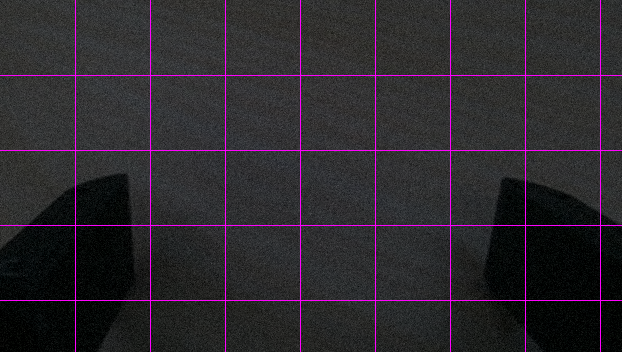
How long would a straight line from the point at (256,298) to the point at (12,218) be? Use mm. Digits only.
58
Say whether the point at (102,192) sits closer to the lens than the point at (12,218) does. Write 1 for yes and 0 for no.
1
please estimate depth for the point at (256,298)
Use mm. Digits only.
98
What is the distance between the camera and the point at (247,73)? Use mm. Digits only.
127
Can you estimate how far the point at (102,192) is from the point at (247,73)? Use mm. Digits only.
61
